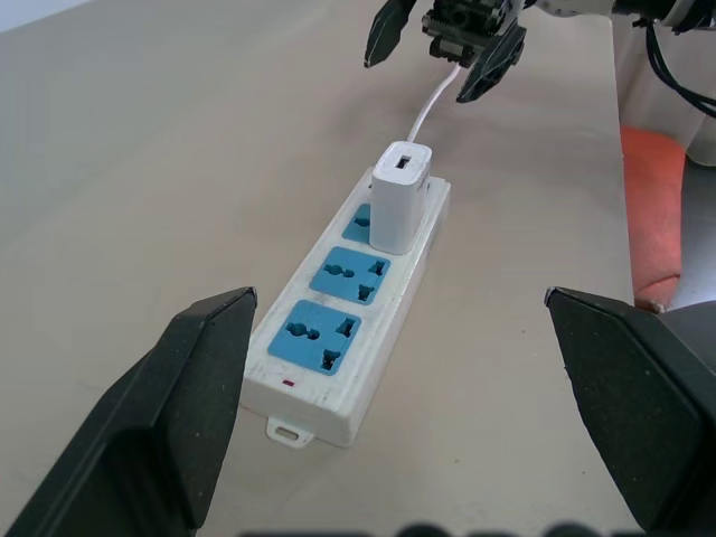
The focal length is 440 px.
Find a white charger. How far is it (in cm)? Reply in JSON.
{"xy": [401, 172], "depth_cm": 21.0}
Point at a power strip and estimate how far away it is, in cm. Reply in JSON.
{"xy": [321, 344], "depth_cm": 19.6}
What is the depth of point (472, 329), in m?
0.24
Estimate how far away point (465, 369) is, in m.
0.22
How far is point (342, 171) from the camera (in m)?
0.34
